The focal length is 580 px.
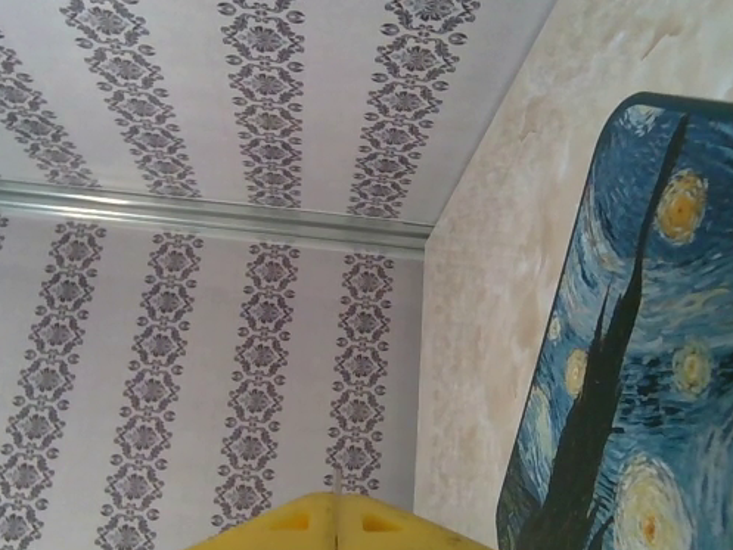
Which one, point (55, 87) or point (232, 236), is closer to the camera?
point (55, 87)

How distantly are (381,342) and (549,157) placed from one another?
1.499 ft

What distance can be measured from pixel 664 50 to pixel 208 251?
0.648 m

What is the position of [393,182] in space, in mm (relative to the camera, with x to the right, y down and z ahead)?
(31, -112, 713)

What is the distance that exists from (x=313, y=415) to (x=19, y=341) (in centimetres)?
39.6

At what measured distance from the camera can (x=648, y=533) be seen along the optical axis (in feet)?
0.324

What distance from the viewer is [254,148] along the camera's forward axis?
663 mm

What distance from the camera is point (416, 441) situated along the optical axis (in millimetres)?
744

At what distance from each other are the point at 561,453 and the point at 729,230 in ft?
0.223

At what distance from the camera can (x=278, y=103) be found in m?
0.584

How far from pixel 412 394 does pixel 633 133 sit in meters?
0.670

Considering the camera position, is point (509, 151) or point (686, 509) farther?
point (509, 151)

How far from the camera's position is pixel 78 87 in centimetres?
57.5

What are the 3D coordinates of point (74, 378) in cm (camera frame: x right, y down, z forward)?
(-37.7, 13.3, 72.3)

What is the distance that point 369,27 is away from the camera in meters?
0.480

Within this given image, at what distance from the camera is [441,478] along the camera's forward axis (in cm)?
54.8

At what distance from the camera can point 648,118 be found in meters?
0.115

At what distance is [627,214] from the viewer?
0.119m

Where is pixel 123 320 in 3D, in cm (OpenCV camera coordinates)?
(-32.5, 6.1, 75.5)

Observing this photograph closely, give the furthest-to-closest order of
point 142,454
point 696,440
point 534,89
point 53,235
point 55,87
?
1. point 53,235
2. point 142,454
3. point 55,87
4. point 534,89
5. point 696,440

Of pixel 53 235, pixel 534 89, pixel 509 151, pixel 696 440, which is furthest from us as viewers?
pixel 53 235

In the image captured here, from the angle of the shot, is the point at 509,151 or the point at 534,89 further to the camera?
the point at 509,151
